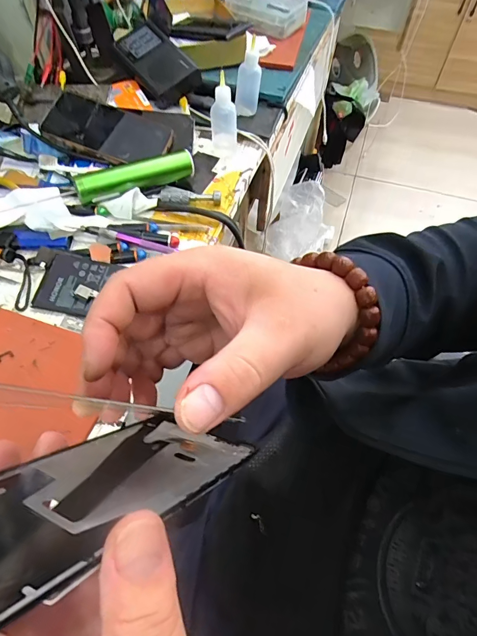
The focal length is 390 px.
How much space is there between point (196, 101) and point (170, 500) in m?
0.648

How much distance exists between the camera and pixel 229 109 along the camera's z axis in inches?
20.97

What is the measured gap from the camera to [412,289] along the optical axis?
0.261 metres

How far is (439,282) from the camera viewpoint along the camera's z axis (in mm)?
269

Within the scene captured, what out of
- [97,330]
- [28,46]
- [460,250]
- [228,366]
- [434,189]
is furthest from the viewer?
[434,189]

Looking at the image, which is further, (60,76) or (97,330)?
(60,76)

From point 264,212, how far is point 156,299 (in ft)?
1.853

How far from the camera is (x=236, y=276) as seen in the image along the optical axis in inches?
7.36

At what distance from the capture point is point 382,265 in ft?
0.856

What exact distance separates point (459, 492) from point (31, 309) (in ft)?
1.294

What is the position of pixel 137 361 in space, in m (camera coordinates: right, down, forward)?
(-0.059, 0.025, 0.229)

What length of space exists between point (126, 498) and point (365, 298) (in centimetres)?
15.6

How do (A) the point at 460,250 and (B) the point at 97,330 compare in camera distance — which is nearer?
(B) the point at 97,330

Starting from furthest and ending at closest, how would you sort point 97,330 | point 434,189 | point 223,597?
point 434,189 → point 223,597 → point 97,330

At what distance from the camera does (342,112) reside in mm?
1795

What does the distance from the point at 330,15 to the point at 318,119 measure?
0.566 meters

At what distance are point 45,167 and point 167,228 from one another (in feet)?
0.607

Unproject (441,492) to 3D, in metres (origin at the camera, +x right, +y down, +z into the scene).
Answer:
(0.124, 0.107, 0.241)

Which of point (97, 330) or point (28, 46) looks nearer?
point (97, 330)

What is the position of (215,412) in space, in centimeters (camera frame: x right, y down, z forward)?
(-0.9, 3.6, 15.0)

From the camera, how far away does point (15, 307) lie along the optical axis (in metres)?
0.400

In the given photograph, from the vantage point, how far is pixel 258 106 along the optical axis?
0.649m

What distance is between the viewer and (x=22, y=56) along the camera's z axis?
24.35 inches
